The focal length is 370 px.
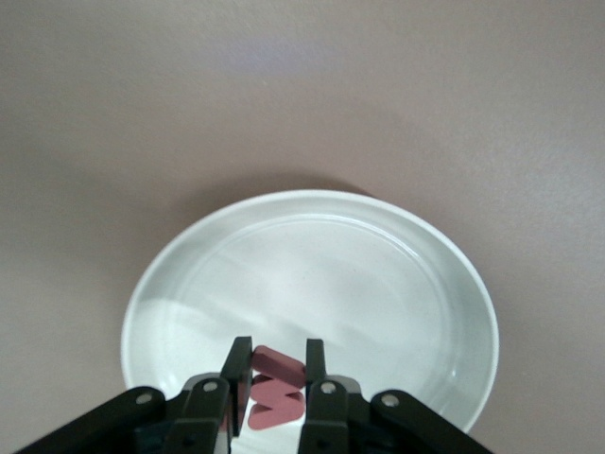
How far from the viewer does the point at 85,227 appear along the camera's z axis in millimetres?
194

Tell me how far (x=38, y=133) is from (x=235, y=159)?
0.098 meters

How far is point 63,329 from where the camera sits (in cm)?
21.3

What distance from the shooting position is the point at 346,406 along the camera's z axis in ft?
0.361

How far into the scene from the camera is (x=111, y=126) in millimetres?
178

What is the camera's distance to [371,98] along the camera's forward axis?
0.174 m

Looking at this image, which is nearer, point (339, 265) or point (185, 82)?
point (185, 82)

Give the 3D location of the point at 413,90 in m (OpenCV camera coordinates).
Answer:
(0.052, -0.066, 0.173)

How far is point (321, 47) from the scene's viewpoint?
0.549ft

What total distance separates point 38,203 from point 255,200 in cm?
12.0

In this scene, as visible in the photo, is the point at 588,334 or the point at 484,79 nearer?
the point at 484,79

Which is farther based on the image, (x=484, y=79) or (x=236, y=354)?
(x=484, y=79)

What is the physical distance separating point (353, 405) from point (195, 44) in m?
0.163

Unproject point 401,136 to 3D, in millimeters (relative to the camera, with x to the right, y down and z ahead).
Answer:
(47, -45, 180)

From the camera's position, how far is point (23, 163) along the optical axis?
0.183 metres

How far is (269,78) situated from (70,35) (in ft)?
0.303

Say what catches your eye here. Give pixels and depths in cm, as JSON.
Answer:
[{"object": "plate", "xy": [322, 273], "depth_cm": 19.7}]

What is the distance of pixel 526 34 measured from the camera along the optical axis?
0.166 metres
